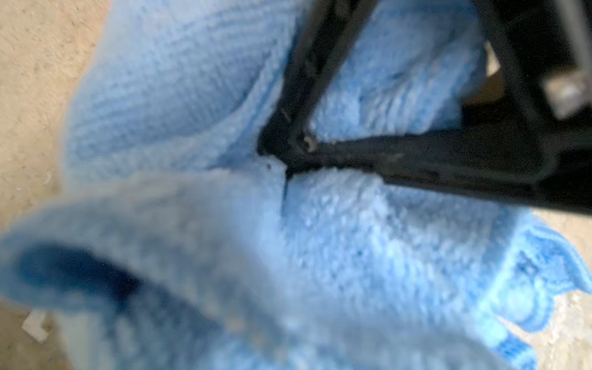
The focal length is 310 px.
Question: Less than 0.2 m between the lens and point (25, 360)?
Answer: Yes.

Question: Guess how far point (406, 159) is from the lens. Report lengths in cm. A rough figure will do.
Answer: Somewhere near 6 cm.

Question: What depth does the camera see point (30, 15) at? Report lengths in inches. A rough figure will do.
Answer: I'd say 5 in.

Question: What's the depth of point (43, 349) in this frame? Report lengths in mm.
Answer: Estimated at 108 mm.

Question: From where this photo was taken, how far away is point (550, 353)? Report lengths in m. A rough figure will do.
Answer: It's roughly 0.10 m from the lens.

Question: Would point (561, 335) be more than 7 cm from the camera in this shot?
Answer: Yes.

